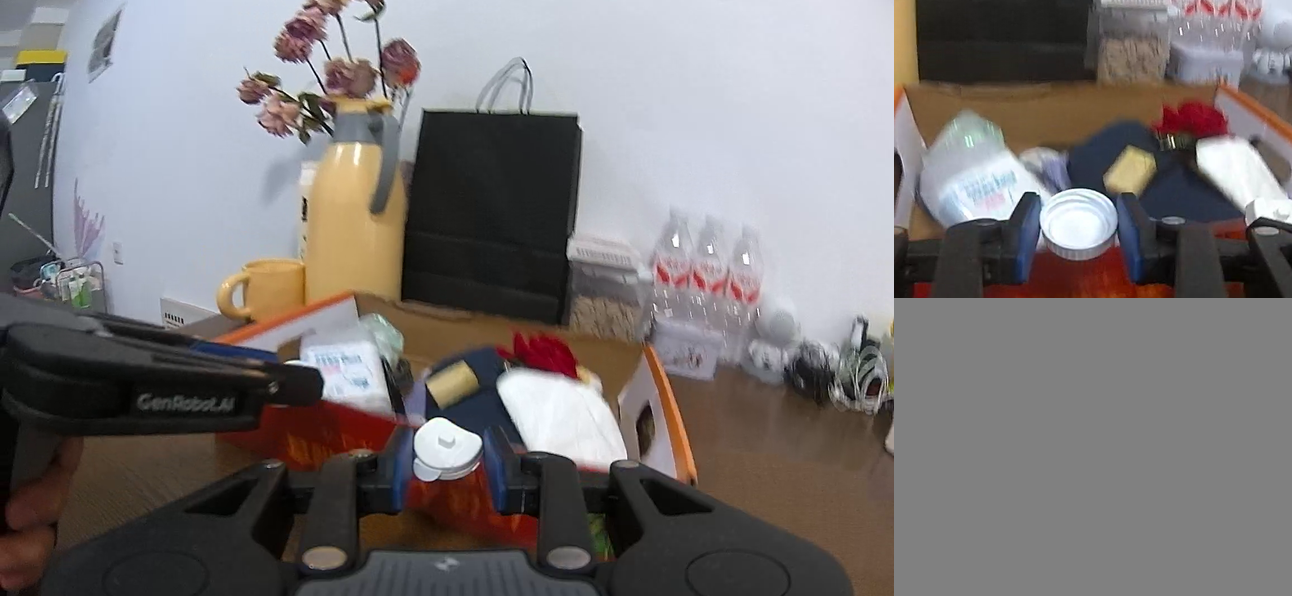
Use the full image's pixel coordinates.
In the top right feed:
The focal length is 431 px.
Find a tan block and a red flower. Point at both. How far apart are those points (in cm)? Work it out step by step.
Tan block: at (1130, 167), depth ≈ 28.3 cm
Red flower: at (1190, 116), depth ≈ 30.0 cm
Gap across the image ≈ 5.6 cm
Depth gap = 30.0 - 28.3 = 1.7 cm
Straight-line distance = sqrt(gap across the image^2 + depth gap^2) = sqrt(5.6^2 + 1.7^2) = 5.9 cm
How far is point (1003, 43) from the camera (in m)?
0.57
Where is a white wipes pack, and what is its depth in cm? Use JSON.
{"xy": [974, 180], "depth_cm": 25.8}
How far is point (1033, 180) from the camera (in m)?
0.27
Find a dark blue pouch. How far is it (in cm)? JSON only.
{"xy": [1175, 196], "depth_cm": 27.6}
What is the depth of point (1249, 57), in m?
0.74
